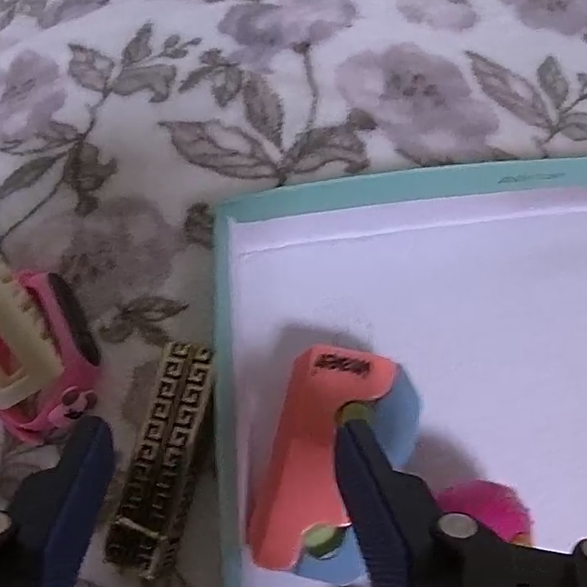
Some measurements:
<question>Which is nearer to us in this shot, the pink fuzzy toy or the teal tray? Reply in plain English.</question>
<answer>Weighing the pink fuzzy toy against the teal tray for camera distance, the nearer is the pink fuzzy toy.</answer>
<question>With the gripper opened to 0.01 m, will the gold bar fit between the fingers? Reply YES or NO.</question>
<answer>NO</answer>
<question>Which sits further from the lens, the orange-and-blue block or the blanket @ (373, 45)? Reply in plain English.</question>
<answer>Measured from the camera, the farther of the blanket and the orange-and-blue block is the blanket.</answer>
